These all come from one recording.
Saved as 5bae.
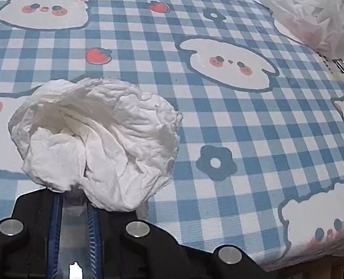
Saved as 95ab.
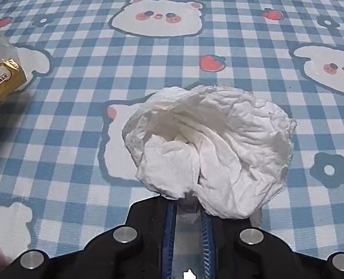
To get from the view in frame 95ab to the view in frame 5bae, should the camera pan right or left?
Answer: Right.
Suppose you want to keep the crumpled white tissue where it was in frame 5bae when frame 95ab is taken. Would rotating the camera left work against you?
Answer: Yes.
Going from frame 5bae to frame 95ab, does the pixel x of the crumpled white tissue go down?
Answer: No.
